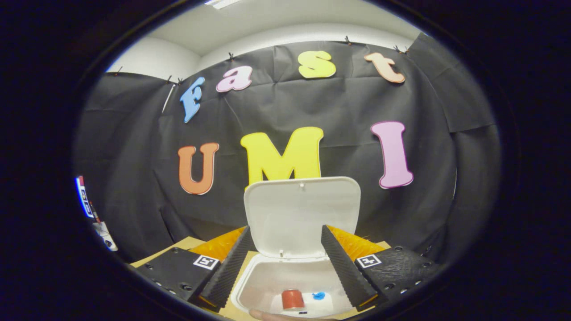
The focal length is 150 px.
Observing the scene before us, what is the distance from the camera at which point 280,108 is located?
1.896 feet

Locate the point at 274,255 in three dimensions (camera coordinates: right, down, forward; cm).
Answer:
(-2.7, 21.6, 24.3)

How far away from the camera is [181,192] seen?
0.647m

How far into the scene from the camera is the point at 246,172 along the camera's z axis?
1.976 feet

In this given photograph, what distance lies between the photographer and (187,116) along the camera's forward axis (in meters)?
0.678

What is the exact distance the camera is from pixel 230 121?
622 millimetres

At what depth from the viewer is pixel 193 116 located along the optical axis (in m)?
0.667

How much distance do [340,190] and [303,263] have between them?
190 millimetres

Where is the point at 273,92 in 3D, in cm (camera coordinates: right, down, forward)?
(-6.5, -38.7, 59.0)

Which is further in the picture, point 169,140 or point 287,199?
point 169,140

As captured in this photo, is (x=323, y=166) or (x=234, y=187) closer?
(x=323, y=166)

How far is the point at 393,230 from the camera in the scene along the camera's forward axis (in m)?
0.466

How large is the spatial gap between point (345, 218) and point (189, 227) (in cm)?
90.5

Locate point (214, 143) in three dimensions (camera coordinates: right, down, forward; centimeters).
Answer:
(-36.1, -12.2, 63.6)

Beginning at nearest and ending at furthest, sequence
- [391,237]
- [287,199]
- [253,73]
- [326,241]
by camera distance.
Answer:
[326,241] < [287,199] < [391,237] < [253,73]

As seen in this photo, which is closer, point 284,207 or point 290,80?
point 284,207

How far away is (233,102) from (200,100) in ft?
0.864

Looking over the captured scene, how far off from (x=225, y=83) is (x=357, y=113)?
0.729m

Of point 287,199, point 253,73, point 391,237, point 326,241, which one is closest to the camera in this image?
point 326,241

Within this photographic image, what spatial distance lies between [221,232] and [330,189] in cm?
68.2

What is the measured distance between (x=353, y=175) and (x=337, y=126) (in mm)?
229

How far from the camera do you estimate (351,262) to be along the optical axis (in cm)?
6.5

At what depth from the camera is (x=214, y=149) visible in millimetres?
634
